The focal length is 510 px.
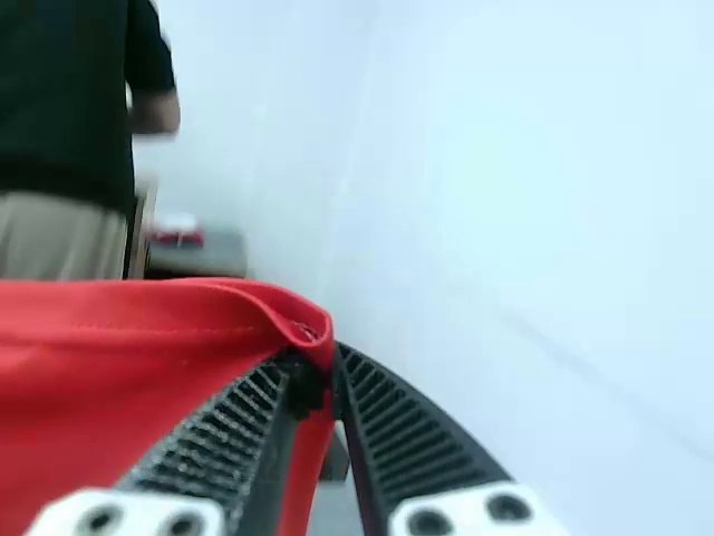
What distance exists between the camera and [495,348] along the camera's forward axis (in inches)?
30.94

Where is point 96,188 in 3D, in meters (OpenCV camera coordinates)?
(-0.406, -0.118, 0.813)

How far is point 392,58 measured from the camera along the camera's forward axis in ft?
3.810

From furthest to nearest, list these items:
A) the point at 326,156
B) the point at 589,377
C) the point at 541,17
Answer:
the point at 326,156 > the point at 541,17 > the point at 589,377

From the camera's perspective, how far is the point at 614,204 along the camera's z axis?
61.3 cm

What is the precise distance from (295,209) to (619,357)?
1.007 m

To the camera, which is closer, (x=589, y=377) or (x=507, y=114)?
(x=589, y=377)

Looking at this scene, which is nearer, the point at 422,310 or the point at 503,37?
the point at 503,37

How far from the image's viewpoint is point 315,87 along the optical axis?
1378mm

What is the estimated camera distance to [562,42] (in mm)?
707

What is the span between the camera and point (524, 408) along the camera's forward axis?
0.728m

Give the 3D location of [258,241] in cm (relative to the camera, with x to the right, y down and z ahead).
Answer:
(-27.2, -5.9, 149.8)

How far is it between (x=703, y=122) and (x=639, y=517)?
0.434 m

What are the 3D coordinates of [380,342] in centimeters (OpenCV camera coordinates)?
(6.8, 17.8, 111.4)

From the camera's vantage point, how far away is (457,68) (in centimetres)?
92.5

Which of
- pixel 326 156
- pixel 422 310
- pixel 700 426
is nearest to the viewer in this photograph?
pixel 700 426

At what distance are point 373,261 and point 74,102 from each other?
666 millimetres

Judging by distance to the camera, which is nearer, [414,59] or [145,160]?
[414,59]

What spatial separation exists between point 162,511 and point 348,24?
4.639ft

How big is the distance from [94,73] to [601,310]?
31.93 inches

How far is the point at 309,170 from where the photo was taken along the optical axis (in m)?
1.413

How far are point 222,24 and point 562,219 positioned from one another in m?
1.116

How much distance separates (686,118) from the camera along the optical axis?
53.6 cm
